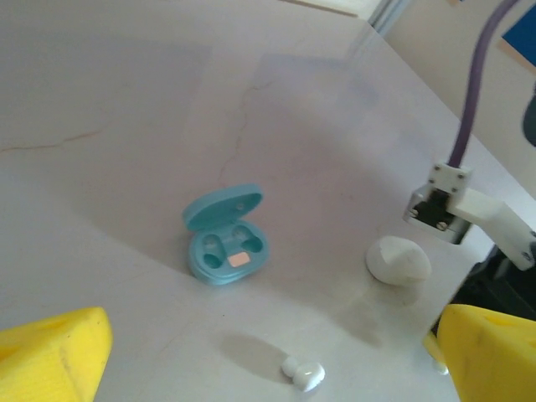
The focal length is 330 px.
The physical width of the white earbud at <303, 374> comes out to 1.7cm.
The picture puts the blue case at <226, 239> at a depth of 22.9cm.
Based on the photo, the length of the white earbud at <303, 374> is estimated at 2.3cm.
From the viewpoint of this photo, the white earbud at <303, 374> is 20.4cm away.
